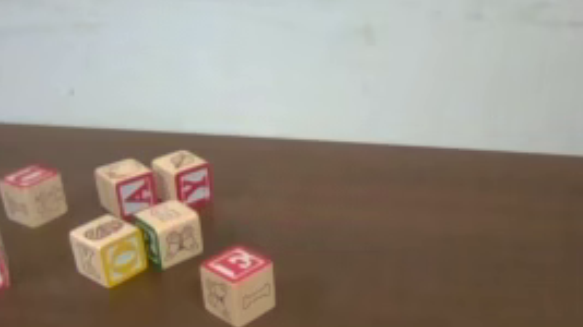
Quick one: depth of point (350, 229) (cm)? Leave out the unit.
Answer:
49.5
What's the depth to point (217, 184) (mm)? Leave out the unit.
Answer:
568
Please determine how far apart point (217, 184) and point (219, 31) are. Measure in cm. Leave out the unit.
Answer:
13.6
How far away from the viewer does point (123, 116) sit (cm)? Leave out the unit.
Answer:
67.3
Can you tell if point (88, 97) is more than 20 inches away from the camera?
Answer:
yes
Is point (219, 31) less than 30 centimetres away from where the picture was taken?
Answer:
no
